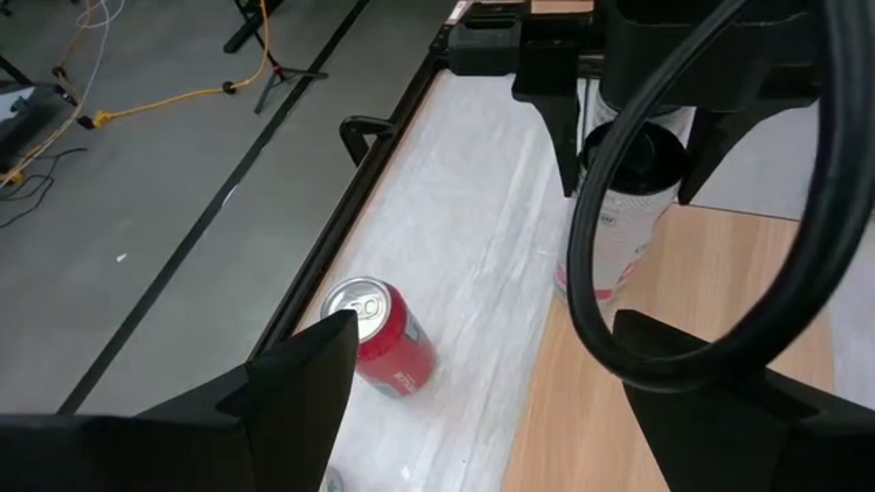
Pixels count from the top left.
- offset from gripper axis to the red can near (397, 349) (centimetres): left by 4.3; down by 12.1
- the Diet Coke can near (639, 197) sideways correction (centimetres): right by 9.1
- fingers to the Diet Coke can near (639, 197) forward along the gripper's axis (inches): 5.0
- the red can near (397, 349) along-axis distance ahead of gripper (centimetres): 18.1
